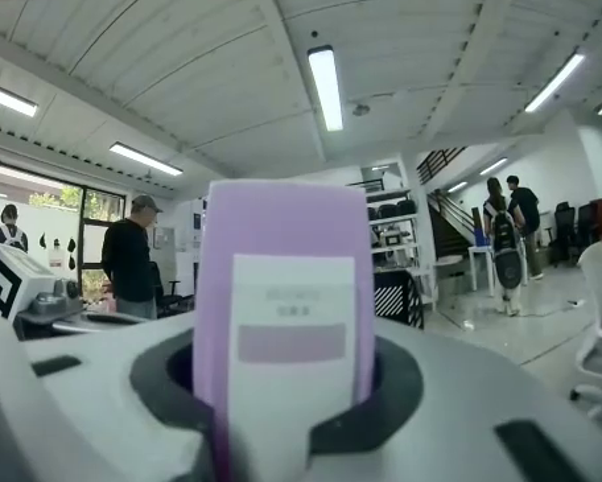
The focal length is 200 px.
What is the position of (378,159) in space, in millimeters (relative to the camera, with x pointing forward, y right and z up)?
(3299, 1420, 1433)

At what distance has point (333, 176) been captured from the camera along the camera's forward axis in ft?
22.476

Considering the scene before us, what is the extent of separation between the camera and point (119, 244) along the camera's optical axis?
1.211 meters

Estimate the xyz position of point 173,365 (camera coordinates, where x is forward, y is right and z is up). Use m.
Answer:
(0.065, -0.048, -0.051)

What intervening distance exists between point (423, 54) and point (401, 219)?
2.164 meters

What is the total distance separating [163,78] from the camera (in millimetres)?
1245

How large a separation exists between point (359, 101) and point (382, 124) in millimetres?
789

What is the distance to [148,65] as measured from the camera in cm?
104.1

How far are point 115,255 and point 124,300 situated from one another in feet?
1.194

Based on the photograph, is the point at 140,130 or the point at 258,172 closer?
the point at 140,130

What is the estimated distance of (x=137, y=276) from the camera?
131.5 cm

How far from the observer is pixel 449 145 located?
291.5 centimetres

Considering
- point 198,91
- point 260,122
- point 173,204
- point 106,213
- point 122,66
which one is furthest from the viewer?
point 173,204

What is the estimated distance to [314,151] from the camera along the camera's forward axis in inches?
131.85

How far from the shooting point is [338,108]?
1.750 metres

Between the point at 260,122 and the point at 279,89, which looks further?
the point at 260,122

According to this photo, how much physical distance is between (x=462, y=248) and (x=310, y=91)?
16.865ft

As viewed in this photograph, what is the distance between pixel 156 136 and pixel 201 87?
979 mm

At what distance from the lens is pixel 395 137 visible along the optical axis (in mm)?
3126

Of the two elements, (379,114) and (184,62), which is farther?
(379,114)

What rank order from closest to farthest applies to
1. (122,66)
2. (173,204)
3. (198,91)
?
(122,66) → (198,91) → (173,204)

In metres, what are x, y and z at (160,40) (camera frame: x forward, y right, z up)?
(0.855, -1.099, 1.561)

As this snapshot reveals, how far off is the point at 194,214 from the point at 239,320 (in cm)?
560.1
